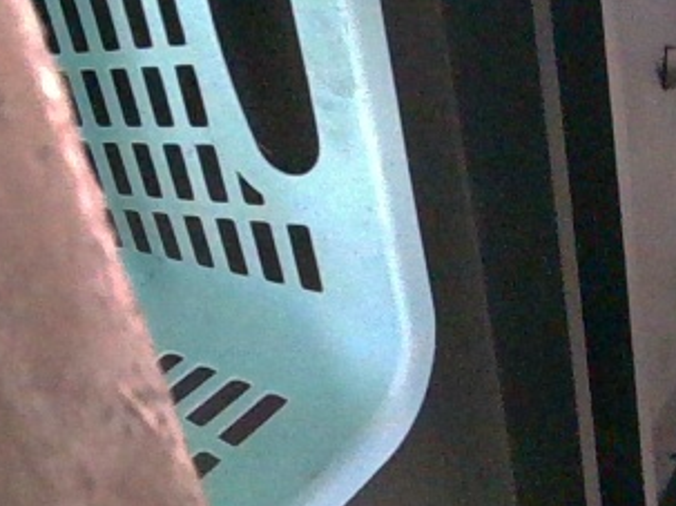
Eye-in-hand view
how far between the spot at x=279, y=130 and the spot at x=565, y=304
Report lengths in cm. Format: JSON
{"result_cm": 47.2}

If I'm looking through this camera, how far away is the spot at x=179, y=377, in cm? Format: JSON
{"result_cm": 30.8}

Need depth of the spot at x=565, y=304 from the camera. Report lengths in cm. Format: JSON
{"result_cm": 70.1}

What's the z-distance of the spot at x=146, y=195 from the camera, in cm? Format: JSON
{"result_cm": 32.0}

